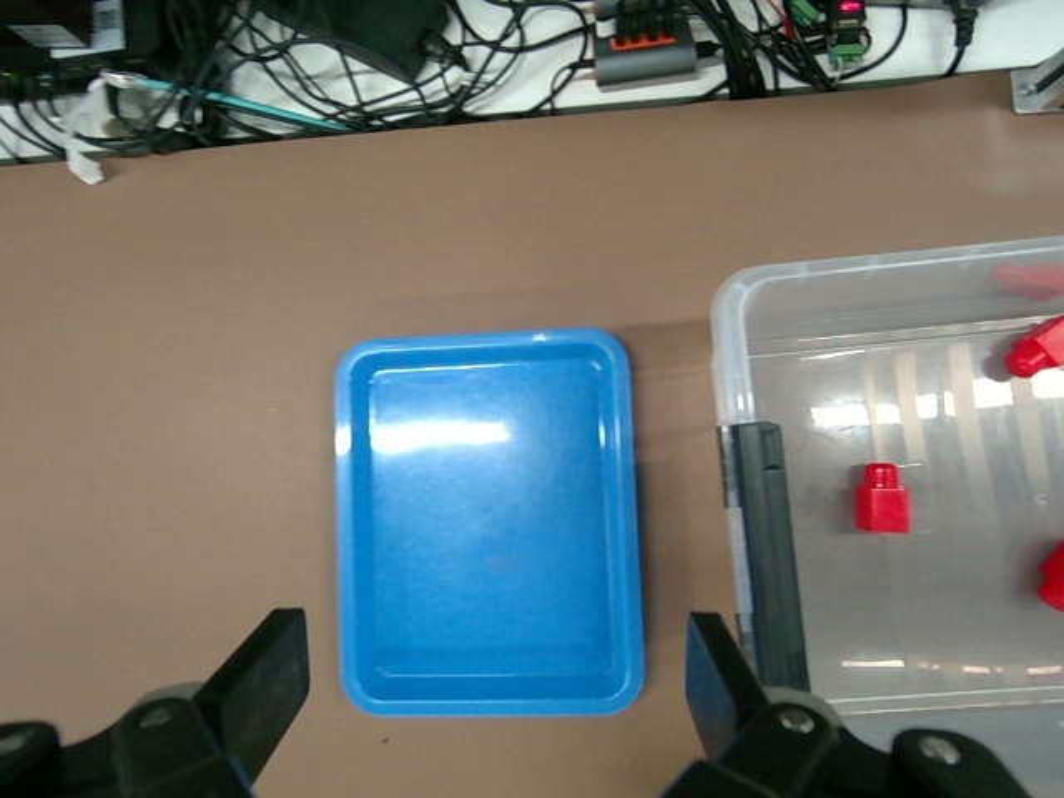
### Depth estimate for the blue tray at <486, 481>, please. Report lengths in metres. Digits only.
0.594

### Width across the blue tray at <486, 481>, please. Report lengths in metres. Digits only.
0.265

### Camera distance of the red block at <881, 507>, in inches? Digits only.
20.8

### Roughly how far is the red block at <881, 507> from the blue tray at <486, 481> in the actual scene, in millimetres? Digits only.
338

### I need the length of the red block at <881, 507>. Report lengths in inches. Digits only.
2.2

